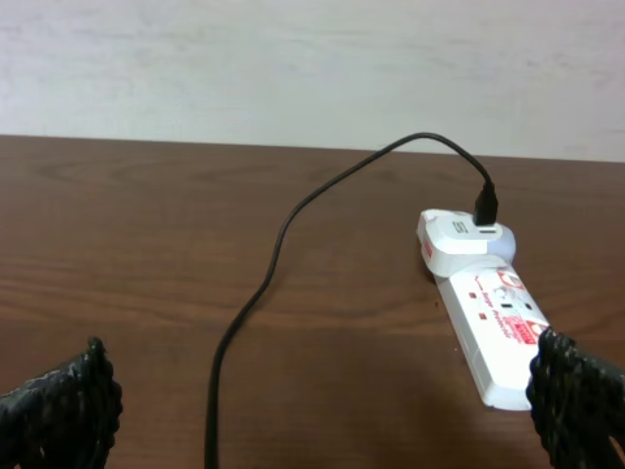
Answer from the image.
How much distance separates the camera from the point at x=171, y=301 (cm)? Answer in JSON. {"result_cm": 33.5}
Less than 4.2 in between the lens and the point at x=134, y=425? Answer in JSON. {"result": false}
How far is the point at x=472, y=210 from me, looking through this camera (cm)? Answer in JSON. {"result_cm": 47.5}
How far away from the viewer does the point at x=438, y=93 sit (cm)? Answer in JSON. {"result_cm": 56.6}
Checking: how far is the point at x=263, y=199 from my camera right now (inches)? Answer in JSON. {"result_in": 18.8}
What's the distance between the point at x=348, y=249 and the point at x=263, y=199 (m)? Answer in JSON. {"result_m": 0.126}
